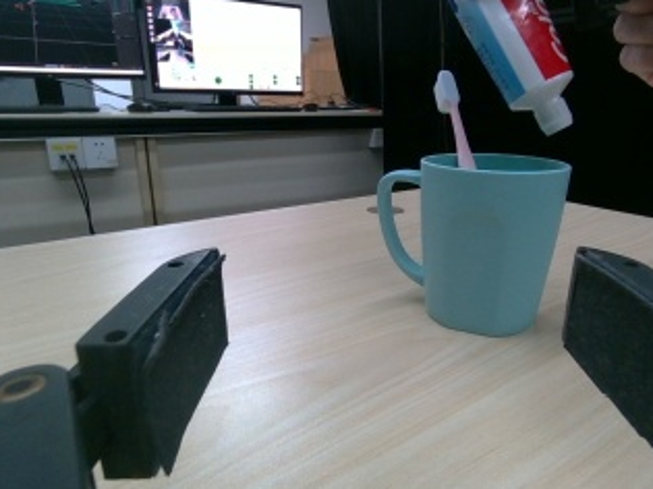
How far does the mug near 486,245 sit from the toothbrush near 446,92?
1. 13 centimeters
2. 6 centimeters

1

Compare the mug near 486,245 with the spot at pixel 428,139: which one is closer to the camera?
1. the mug near 486,245
2. the spot at pixel 428,139

1

How much distance separates the camera from the toothbrush near 446,92?
1. 32 centimeters
2. 17 centimeters
3. 58 centimeters

1

Next: the spot at pixel 450,330 or the spot at pixel 222,168, which is closer to the camera?
1. the spot at pixel 450,330
2. the spot at pixel 222,168

1

I'd like to know the distance between the spot at pixel 314,150 and the spot at pixel 426,102.
1. 45 centimeters
2. 21 centimeters

1

Which would the camera see as farther away: the spot at pixel 426,102 or the spot at pixel 314,150?
1. the spot at pixel 314,150
2. the spot at pixel 426,102

1

